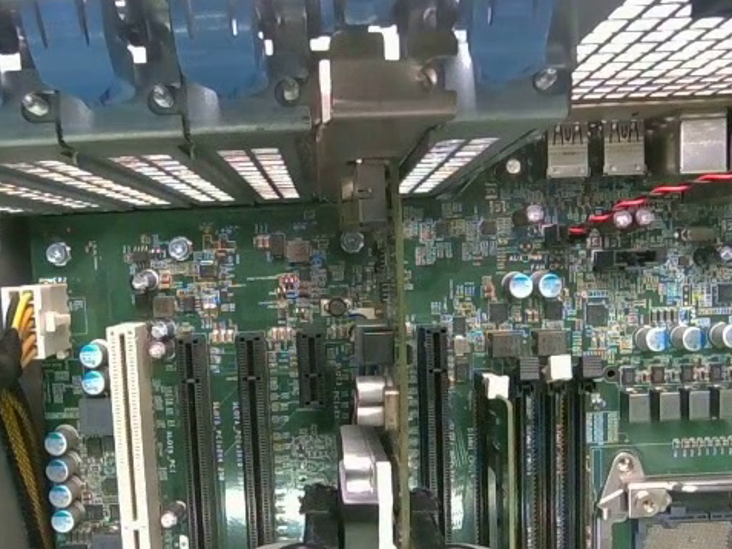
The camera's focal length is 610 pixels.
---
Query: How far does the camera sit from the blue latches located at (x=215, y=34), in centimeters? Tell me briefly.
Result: It's 8.5 cm away.
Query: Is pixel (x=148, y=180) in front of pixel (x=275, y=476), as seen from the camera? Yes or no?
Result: yes
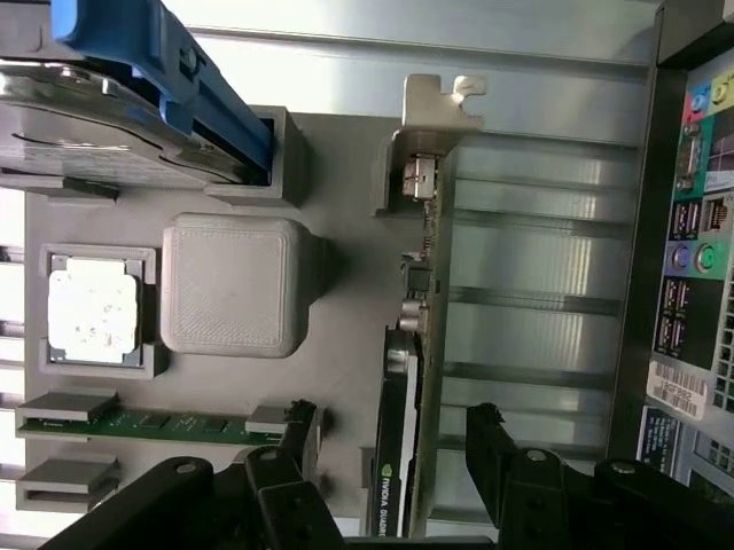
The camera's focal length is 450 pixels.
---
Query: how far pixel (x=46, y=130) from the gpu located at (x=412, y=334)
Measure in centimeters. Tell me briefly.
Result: I get 12.2 cm.
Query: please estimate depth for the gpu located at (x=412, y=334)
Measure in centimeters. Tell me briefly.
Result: Somewhere near 16.1 cm.
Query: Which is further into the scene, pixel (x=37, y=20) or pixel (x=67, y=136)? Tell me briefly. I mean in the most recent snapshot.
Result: The more distant is pixel (x=67, y=136).
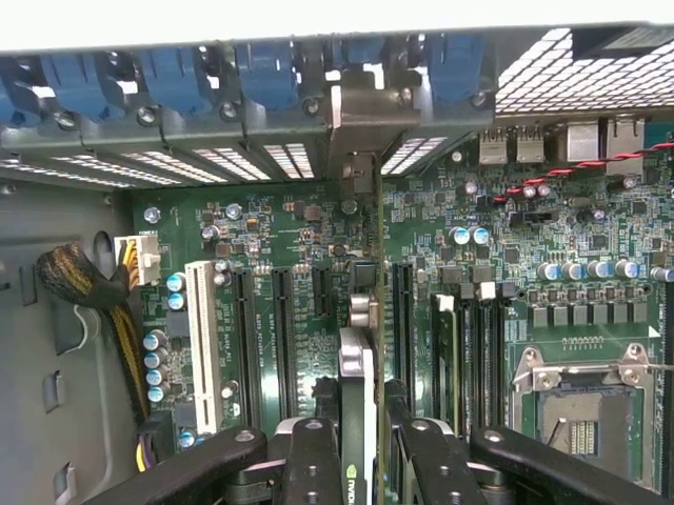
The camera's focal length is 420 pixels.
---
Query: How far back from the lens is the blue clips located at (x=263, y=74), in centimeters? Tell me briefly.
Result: Maybe 8.9 cm.
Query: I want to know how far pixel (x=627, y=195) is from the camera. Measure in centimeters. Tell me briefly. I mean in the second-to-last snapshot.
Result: The depth is 22.7 cm.
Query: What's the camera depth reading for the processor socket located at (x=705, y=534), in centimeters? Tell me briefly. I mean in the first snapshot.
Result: It's about 21.4 cm away.
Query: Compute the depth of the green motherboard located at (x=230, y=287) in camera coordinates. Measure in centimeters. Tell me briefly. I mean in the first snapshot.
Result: The green motherboard located at (x=230, y=287) sits about 20.5 cm away.
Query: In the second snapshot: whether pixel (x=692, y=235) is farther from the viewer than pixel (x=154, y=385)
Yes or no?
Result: no
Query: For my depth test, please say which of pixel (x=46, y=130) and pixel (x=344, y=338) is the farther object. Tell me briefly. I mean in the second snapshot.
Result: Looks like pixel (x=344, y=338).
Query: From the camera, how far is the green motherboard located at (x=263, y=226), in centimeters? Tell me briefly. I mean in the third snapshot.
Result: 21.2 cm or so.
